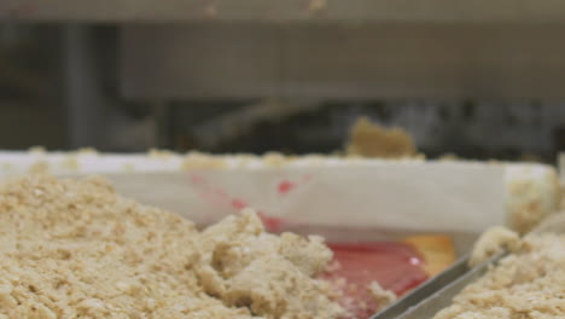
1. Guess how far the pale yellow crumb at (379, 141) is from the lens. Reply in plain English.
In camera coordinates, the pale yellow crumb at (379, 141) has a depth of 24.3 inches.
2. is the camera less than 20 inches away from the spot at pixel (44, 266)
Yes
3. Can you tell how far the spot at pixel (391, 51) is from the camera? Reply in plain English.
The spot at pixel (391, 51) has a depth from the camera of 26.5 inches.
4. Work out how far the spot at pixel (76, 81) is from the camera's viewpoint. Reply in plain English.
The photo places the spot at pixel (76, 81) at a depth of 28.2 inches.
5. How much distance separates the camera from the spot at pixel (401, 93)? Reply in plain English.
The depth of the spot at pixel (401, 93) is 26.6 inches.
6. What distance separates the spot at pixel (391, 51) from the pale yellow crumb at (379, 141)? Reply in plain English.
The spot at pixel (391, 51) and the pale yellow crumb at (379, 141) are 3.2 inches apart.
